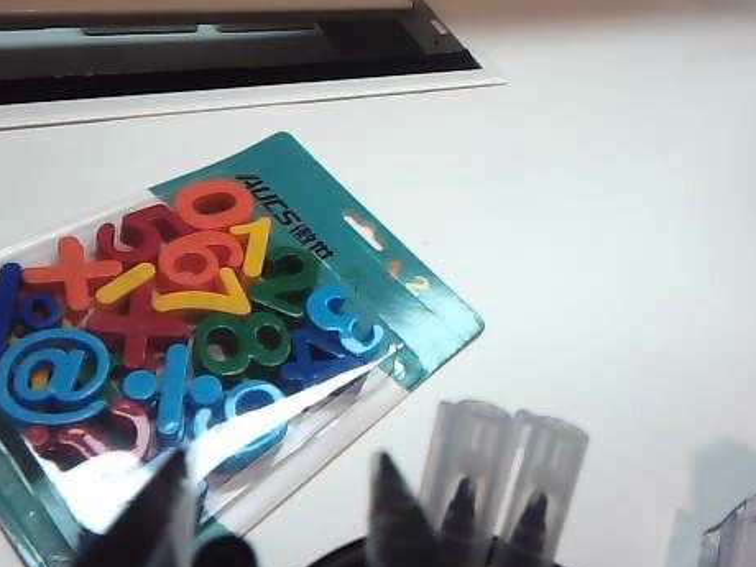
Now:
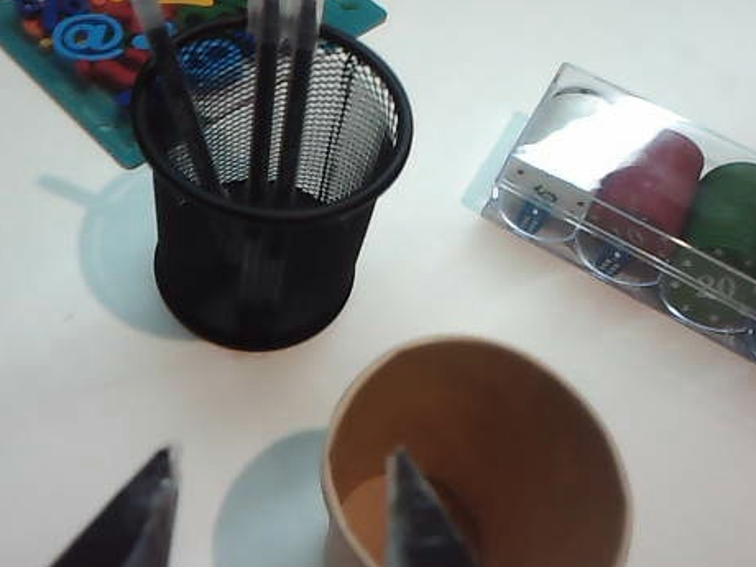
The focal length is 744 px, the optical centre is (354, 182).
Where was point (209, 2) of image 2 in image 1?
[245, 308]
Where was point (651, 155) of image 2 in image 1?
out of view
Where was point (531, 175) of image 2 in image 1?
out of view
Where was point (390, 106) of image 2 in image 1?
out of view
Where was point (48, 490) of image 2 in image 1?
out of view
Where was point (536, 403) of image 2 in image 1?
out of view
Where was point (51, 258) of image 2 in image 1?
out of view
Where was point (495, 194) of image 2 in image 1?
out of view
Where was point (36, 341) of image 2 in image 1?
out of view
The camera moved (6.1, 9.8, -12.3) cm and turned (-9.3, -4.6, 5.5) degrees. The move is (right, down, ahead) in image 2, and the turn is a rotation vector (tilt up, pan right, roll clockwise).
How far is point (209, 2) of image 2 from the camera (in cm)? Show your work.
Match in image 1: (245, 308)
Lens distortion: small
With the camera's turn undone = (245, 308) rotated by (9.3, 4.6, -5.5) degrees = (313, 192)
Shift in y = 192 − 2 = 190 px
Pixels from centre = 192 − 182 = 10 px
Depth = (focal length × move down − pixels from centre × move ahead) ÷ shift = (744 × 9.8 − 10 × (-12.3)) ÷ 190 = (7291.2 − (-123)) ÷ 190 = 7414.2 ÷ 190 = 39.0 cm
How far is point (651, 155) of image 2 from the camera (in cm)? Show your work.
Match in image 1: out of view, so can't triangulate
Depth by eye ≈ 33.6 cm
